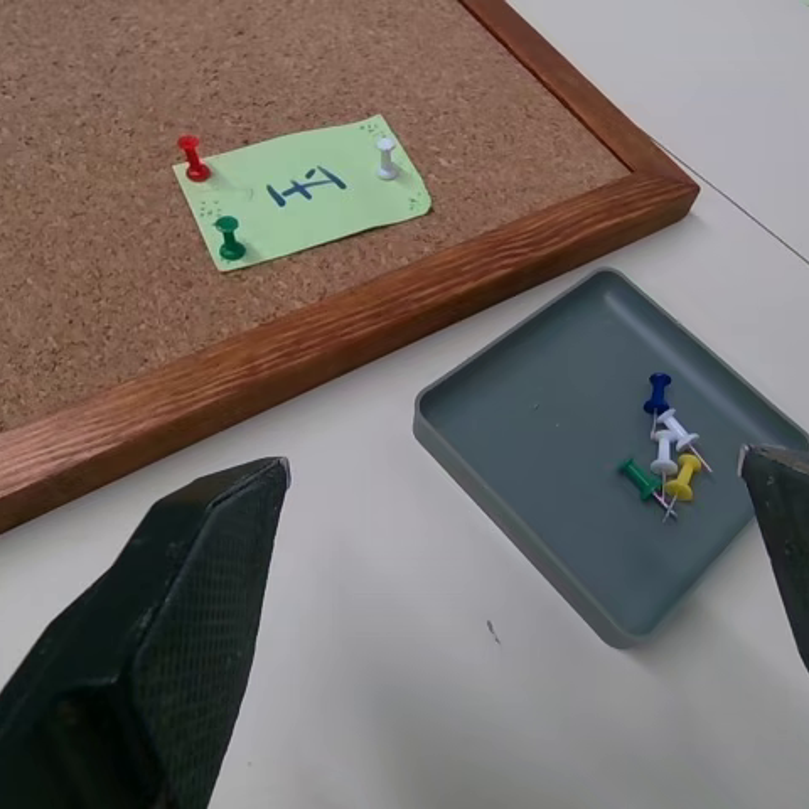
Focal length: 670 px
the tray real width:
9.0 cm
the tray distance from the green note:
12.5 cm
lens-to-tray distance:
20.1 cm
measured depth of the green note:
21.9 cm
